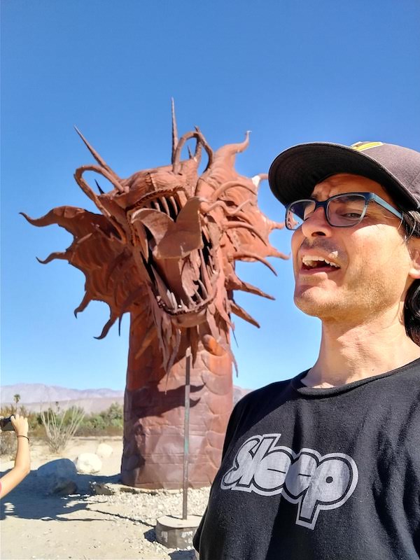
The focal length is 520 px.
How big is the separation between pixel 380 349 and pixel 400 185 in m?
0.40

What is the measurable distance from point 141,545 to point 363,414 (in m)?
4.38

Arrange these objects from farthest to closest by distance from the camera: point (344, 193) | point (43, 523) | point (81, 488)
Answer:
1. point (81, 488)
2. point (43, 523)
3. point (344, 193)

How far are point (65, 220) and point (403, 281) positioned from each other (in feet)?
19.2

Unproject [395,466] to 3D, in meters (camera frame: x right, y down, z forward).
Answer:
(0.37, 0.37, 1.04)

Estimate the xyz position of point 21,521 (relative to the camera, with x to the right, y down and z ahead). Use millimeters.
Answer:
(-2085, 2665, 5723)

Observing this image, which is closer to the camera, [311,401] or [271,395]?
[311,401]

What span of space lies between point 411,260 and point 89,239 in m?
5.85

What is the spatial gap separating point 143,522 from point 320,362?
470 cm

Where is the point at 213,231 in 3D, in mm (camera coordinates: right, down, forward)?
(41, -512, 5449)

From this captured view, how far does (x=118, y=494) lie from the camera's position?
6.22 meters

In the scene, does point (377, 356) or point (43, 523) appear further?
point (43, 523)

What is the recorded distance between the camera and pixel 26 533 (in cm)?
523

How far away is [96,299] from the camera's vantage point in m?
7.12

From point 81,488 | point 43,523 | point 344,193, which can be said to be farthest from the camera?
point 81,488

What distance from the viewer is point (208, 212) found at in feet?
17.6

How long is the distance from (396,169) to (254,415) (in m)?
0.76

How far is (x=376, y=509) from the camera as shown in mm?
1025

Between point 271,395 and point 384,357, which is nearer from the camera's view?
point 384,357

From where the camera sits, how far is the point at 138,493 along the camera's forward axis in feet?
20.0

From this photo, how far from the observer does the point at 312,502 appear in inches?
42.8

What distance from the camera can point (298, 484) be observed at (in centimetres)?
114

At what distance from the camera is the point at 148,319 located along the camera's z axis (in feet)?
21.0
